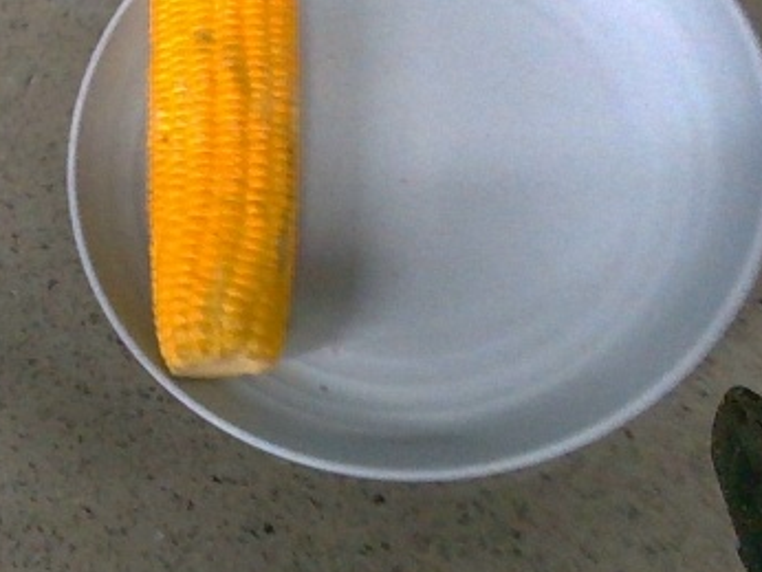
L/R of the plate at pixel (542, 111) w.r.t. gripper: right
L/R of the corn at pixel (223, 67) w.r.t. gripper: left
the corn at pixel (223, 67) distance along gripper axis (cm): 19
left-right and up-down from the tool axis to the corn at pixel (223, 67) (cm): left 3, down 3
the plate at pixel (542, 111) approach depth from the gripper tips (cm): 20
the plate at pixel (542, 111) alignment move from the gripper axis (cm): right 8, down 5
